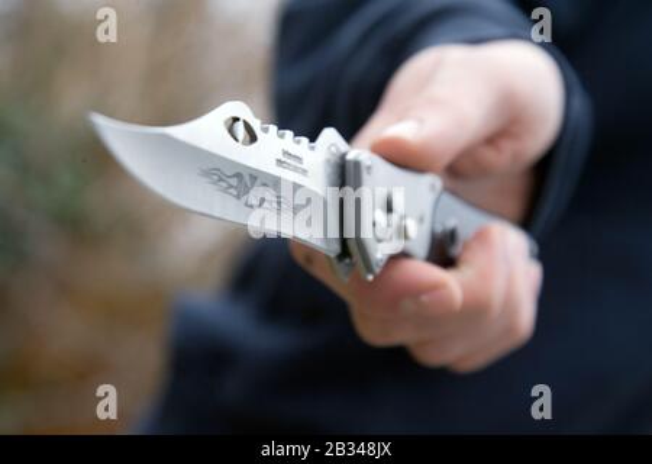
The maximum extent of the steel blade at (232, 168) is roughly 86 millimetres.
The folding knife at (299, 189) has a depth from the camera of 568 millimetres.
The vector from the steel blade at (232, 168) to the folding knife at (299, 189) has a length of 34 millimetres.
